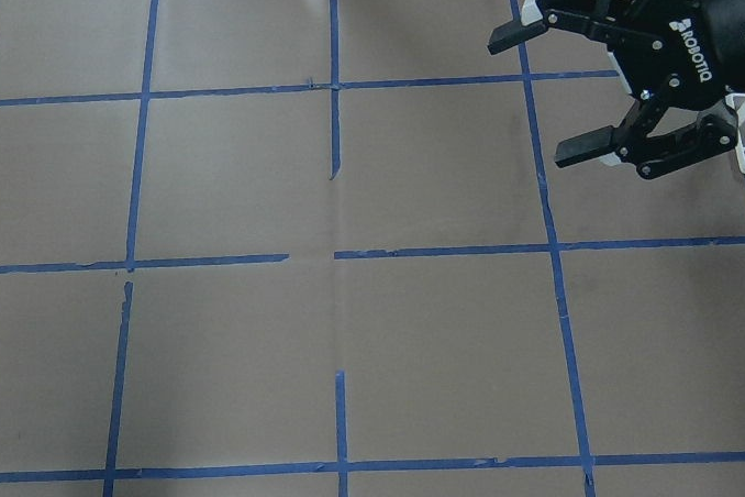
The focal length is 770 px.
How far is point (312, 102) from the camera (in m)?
0.979
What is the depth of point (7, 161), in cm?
96.2
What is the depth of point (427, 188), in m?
0.912
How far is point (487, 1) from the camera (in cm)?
102.9
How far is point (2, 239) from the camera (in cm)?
91.5
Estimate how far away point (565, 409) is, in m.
0.798
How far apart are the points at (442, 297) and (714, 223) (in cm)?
32.3
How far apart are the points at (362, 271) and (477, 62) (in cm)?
32.8
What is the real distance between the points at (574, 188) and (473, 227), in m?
0.130
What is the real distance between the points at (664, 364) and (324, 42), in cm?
57.1
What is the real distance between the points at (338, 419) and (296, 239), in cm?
21.9
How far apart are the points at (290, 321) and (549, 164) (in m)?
0.364
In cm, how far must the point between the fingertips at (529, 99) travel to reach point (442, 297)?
39.2
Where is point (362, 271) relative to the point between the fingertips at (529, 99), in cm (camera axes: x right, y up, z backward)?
-8.7, -11.1, -38.0
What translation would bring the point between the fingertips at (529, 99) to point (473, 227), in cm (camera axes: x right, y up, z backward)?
4.3, -6.1, -39.9
